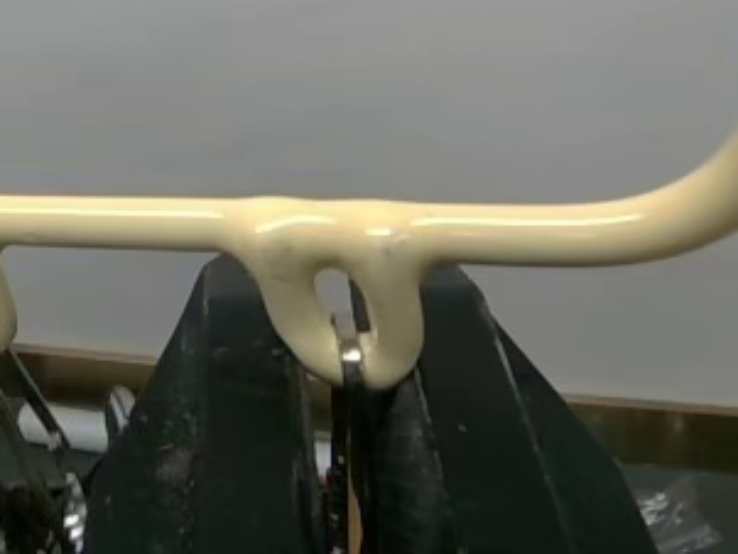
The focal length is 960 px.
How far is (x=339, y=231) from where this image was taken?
7.4 cm

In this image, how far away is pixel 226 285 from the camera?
0.259 ft

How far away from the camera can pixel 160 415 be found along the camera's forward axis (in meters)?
0.070

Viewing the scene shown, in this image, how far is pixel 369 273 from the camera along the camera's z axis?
0.244ft

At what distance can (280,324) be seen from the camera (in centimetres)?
7.6
